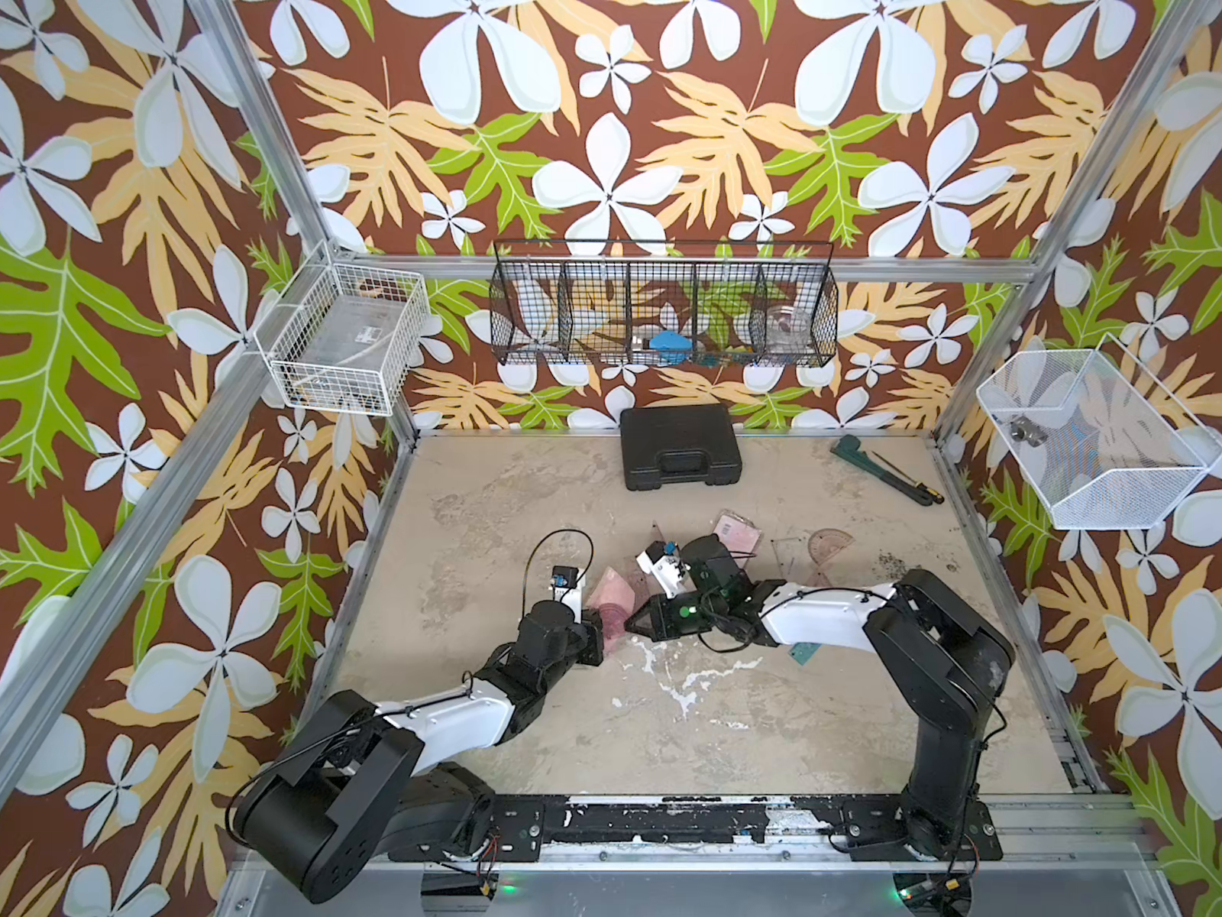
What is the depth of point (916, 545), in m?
1.05
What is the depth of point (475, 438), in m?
1.26
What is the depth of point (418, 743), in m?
0.46
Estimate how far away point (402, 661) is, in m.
0.91
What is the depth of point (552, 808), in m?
0.78
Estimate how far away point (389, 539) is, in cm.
106.3
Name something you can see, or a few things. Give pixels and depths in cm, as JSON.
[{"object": "pink protractor", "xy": [823, 543], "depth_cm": 105.3}, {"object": "green pipe wrench", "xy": [847, 446], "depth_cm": 119.5}, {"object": "black plastic tool case", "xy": [660, 443], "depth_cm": 117.1}]
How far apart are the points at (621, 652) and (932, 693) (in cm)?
51.6
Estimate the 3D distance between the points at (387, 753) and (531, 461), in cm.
79.8
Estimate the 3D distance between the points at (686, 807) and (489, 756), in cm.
29.2
